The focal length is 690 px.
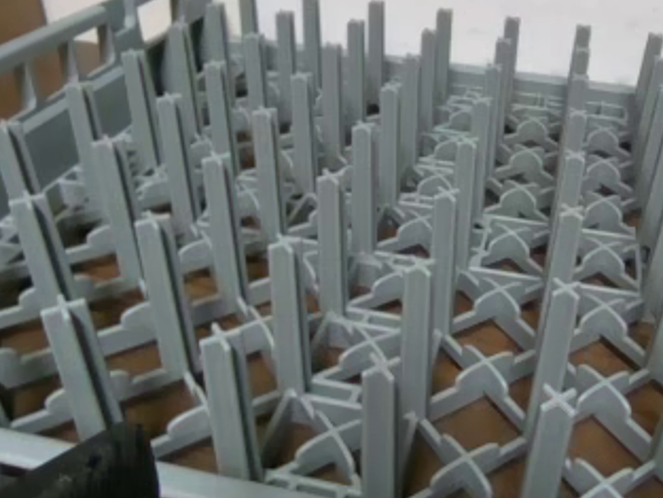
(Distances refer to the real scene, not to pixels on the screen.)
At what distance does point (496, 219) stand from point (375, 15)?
223 mm

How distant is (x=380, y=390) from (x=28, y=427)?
0.533 ft

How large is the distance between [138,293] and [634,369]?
0.827 ft

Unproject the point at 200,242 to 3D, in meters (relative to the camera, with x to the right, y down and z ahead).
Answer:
(-0.070, -0.004, 0.399)

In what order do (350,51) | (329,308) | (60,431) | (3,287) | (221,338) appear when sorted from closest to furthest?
(221,338)
(60,431)
(329,308)
(3,287)
(350,51)

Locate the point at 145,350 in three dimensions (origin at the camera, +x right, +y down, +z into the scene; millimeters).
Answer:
(-85, 47, 346)

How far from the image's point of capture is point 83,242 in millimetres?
417

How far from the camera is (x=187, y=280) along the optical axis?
389 mm

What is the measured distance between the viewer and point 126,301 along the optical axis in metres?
0.373

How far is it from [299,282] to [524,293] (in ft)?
0.432

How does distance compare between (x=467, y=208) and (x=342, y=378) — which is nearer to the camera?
(x=342, y=378)

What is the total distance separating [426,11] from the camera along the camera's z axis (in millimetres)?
574

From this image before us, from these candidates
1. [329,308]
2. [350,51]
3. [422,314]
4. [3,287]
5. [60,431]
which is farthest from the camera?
[350,51]

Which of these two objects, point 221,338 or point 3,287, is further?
point 3,287

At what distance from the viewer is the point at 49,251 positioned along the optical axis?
311 millimetres

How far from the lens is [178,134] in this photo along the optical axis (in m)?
0.423

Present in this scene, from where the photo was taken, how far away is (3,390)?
32.9cm

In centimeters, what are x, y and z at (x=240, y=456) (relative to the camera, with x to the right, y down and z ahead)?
(-2.9, 6.9, 24.3)

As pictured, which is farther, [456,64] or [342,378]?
[456,64]

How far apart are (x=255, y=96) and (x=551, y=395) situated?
0.403 metres

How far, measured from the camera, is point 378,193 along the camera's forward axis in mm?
384

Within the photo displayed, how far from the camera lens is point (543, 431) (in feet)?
0.648

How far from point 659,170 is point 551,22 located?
22.9cm
